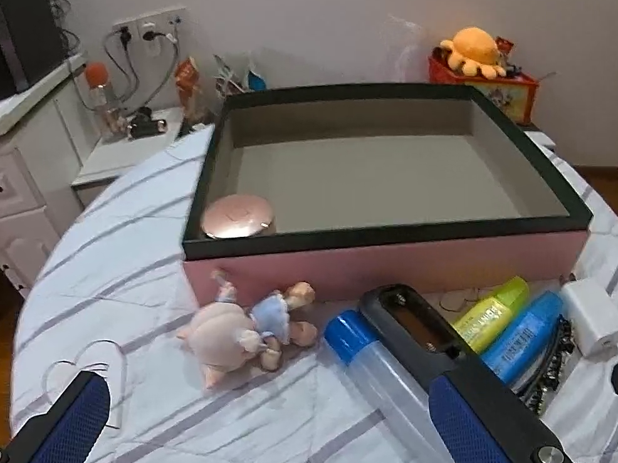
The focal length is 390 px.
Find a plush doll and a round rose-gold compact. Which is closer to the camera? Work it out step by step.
Plush doll: pixel (471, 49), depth ≈ 88.6 cm
Round rose-gold compact: pixel (231, 216), depth ≈ 23.8 cm
Compare the depths: 23.8 < 88.6
Closer: round rose-gold compact
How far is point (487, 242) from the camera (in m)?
0.209
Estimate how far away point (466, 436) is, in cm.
8.3
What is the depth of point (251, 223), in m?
0.232
